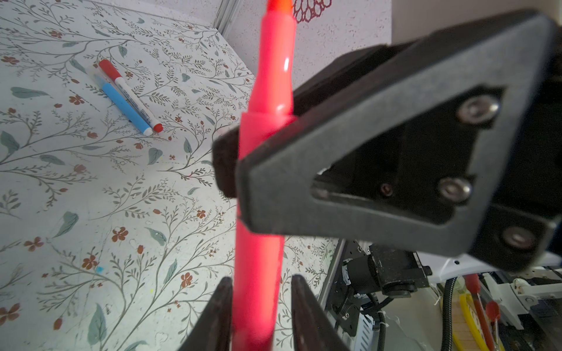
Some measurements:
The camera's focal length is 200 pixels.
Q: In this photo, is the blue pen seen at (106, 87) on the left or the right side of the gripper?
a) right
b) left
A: b) left
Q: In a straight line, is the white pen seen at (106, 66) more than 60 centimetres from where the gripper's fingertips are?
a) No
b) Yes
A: a) No
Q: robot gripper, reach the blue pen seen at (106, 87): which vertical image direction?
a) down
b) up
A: b) up
